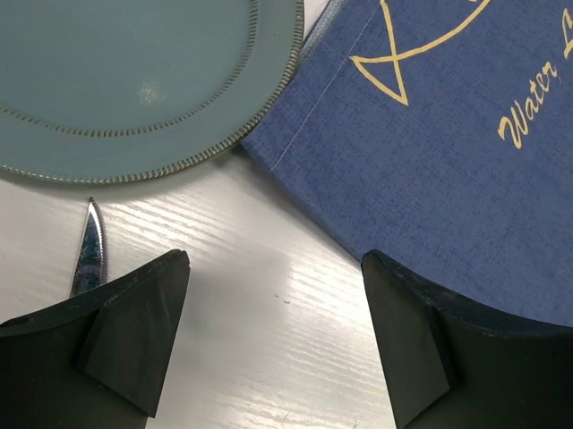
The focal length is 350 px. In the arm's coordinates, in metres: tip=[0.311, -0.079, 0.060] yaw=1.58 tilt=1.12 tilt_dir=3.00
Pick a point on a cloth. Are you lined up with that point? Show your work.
Cloth: pixel (418, 134)
Going straight down, the gripper lands at: (253, 266)
Error right in the picture ≈ 0.112 m
Error up in the picture ≈ 0.091 m
Picture right, in the arm's axes = (cos(yaw), sin(yaw)) = (cos(1.58), sin(1.58)) = (-0.009, 1.000)
Picture up, in the arm's axes = (-sin(yaw), cos(yaw)) = (-1.000, -0.009)
Move = error right * picture right + error up * picture up = 0.112 * (-0.009, 1.000) + 0.091 * (-1.000, -0.009) = (-0.092, 0.111) m
Goal = tip + move = (0.311, -0.079) + (-0.092, 0.111) = (0.219, 0.032) m
Length of the move = sqrt((-0.092)^2 + 0.111^2) = 0.144 m
Lined up (within 0.02 m)? 0.144 >= 0.02, so no
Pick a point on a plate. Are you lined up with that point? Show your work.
Plate: pixel (122, 91)
Going straight down, the gripper lands at: (253, 266)
Error right in the picture ≈ -0.075 m
Error up in the picture ≈ 0.095 m
Picture right, in the arm's axes = (cos(yaw), sin(yaw)) = (cos(1.58), sin(1.58)) = (-0.009, 1.000)
Picture up, in the arm's axes = (-sin(yaw), cos(yaw)) = (-1.000, -0.009)
Move = error right * picture right + error up * picture up = -0.075 * (-0.009, 1.000) + 0.095 * (-1.000, -0.009) = (-0.094, -0.076) m
Goal = tip + move = (0.311, -0.079) + (-0.094, -0.076) = (0.217, -0.155) m
Length of the move = sqrt((-0.094)^2 + (-0.076)^2) = 0.121 m
Lined up (within 0.02 m)? 0.121 >= 0.02, so no
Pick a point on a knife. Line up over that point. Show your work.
Knife: pixel (90, 273)
Going straight down, the gripper lands at: (253, 266)
Error right in the picture ≈ -0.082 m
Error up in the picture ≈ -0.004 m
Picture right, in the arm's axes = (cos(yaw), sin(yaw)) = (cos(1.58), sin(1.58)) = (-0.009, 1.000)
Picture up, in the arm's axes = (-sin(yaw), cos(yaw)) = (-1.000, -0.009)
Move = error right * picture right + error up * picture up = -0.082 * (-0.009, 1.000) + (-0.004) * (-1.000, -0.009) = (0.005, -0.082) m
Goal = tip + move = (0.311, -0.079) + (0.005, -0.082) = (0.316, -0.161) m
Length of the move = sqrt(0.005^2 + (-0.082)^2) = 0.082 m
Lined up before the move (within 0.02 m)? 0.082 >= 0.02, so no
